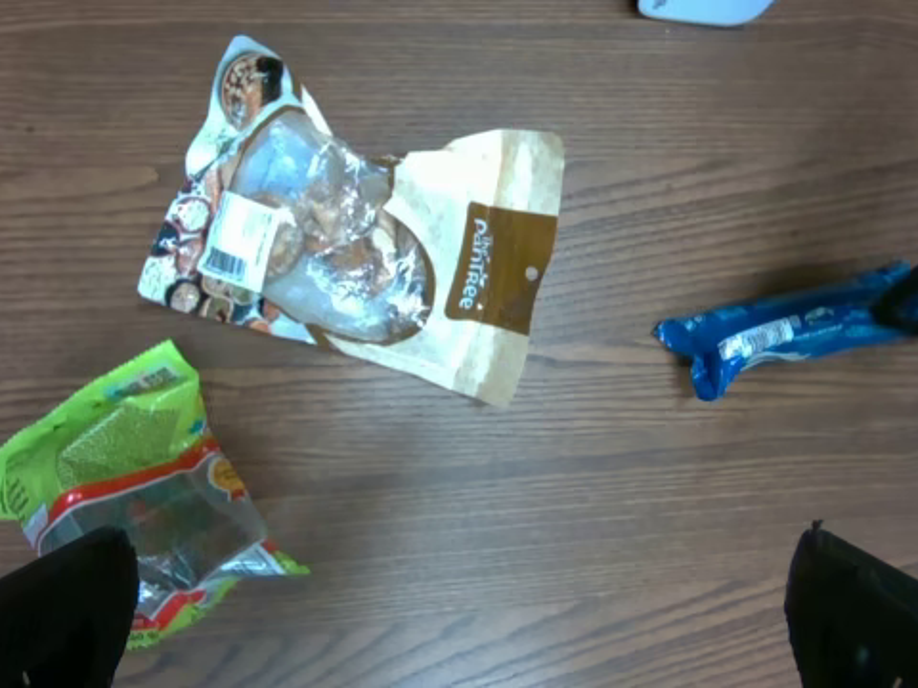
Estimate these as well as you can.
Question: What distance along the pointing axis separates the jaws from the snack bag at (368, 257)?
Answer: 270 mm

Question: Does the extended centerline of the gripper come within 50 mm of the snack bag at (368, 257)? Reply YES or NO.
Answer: NO

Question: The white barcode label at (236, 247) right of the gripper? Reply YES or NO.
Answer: NO

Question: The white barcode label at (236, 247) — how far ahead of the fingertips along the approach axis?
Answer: 259 mm

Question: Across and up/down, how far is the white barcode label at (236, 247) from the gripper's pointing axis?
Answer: 120 mm left, then 29 mm down

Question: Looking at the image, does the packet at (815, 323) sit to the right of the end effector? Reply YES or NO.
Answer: YES

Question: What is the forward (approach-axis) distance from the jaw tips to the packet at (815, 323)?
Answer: 276 mm

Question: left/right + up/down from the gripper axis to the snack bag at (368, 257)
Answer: 49 mm left, then 39 mm down

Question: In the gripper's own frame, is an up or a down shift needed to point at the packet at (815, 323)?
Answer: down

